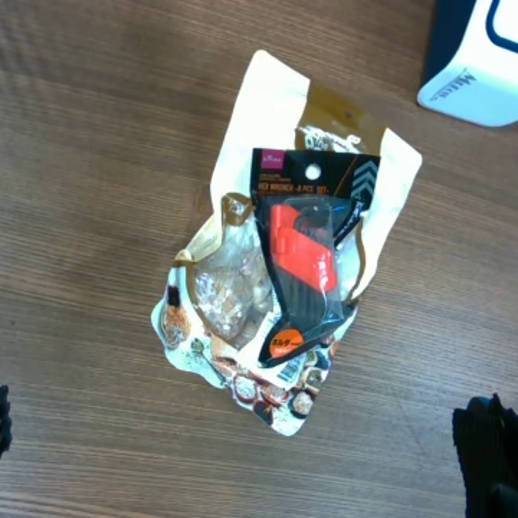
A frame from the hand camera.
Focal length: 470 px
the scanner vs the crinkled snack bag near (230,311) closer to fingers ... the crinkled snack bag
